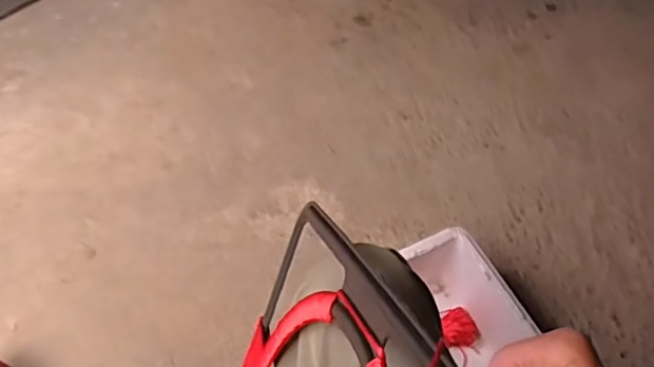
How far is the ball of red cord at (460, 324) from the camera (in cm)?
92.1
